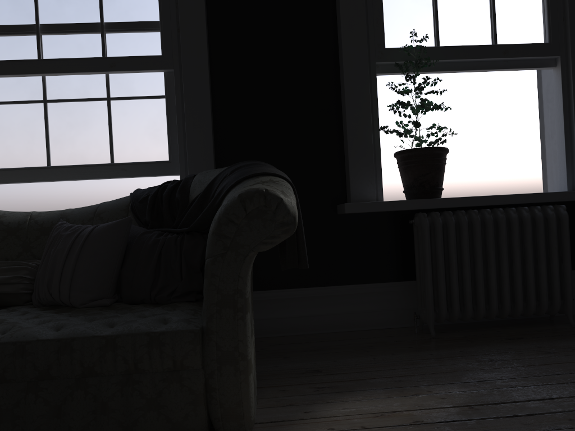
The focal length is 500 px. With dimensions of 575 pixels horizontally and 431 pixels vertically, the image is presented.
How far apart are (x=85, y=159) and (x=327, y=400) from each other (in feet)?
7.72

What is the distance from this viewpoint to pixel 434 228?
11.0ft

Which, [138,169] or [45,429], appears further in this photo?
[138,169]

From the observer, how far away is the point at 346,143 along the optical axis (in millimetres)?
3504

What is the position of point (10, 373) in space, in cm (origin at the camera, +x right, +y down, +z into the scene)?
(-103, 55, 185)

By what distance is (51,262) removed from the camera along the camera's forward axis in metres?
2.47

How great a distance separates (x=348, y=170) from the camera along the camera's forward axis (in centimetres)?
350

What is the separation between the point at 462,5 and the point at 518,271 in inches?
75.9

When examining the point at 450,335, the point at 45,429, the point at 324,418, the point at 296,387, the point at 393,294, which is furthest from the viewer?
the point at 393,294

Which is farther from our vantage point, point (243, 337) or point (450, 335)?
point (450, 335)

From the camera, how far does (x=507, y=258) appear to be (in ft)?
10.8

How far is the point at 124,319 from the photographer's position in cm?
203

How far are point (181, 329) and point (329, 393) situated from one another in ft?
2.69

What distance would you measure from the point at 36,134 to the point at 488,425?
3.24 m

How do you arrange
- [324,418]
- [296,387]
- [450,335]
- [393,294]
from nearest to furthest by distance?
[324,418] → [296,387] → [450,335] → [393,294]

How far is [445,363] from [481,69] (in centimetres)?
218

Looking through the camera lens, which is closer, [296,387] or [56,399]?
[56,399]

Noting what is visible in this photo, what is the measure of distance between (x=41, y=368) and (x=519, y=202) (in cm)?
302

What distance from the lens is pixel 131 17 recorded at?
3.42 m

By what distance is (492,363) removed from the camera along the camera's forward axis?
2.63 m

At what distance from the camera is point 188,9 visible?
3.39 m

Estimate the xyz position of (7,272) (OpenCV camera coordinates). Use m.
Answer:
(-1.47, 0.25, 2.61)

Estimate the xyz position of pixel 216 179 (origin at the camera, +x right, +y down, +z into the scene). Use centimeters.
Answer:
(-36, -24, 255)
